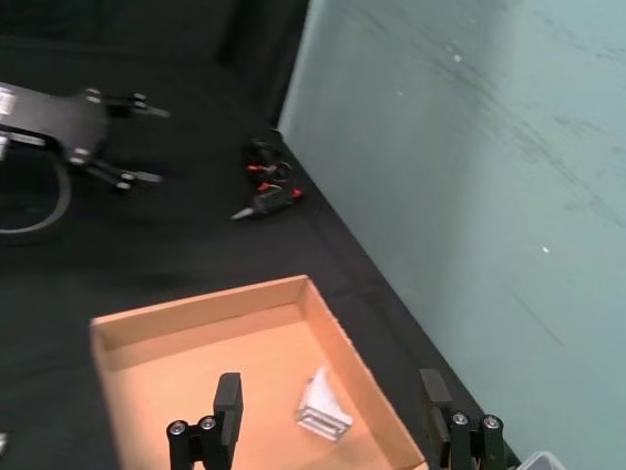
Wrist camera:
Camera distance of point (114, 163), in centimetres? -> Approx. 52.2 centimetres
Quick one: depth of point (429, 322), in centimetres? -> Approx. 84.9 centimetres
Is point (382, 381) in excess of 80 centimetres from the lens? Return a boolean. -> False
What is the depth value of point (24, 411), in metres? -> Approx. 0.301 metres
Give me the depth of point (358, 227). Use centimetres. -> Approx. 100.3 centimetres
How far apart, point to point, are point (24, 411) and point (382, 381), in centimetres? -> Approx. 30.3 centimetres
